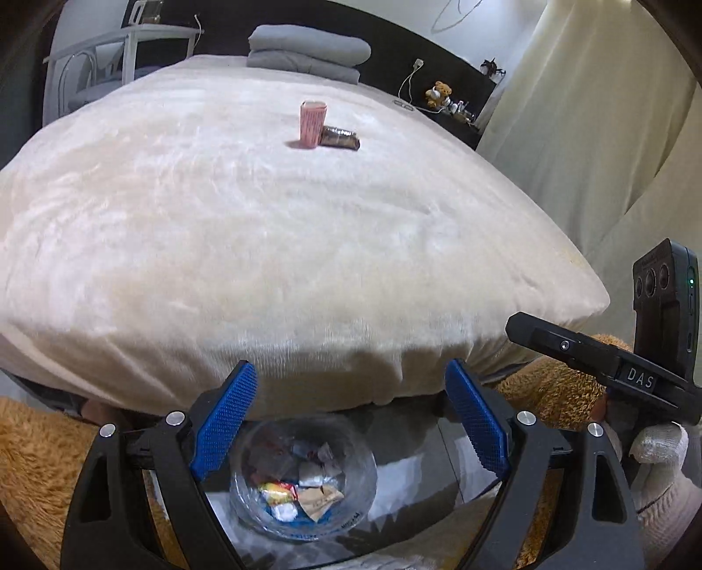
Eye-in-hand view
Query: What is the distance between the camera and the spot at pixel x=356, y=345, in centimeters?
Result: Around 19.6cm
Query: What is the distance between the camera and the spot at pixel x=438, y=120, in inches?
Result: Around 65.8in
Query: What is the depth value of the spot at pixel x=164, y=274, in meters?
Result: Around 0.148m
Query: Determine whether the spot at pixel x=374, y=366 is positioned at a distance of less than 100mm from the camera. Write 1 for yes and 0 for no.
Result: 0
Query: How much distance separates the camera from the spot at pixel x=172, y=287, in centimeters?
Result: Around 14.7cm
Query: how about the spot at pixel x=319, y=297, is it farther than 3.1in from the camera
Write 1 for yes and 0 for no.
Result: 1
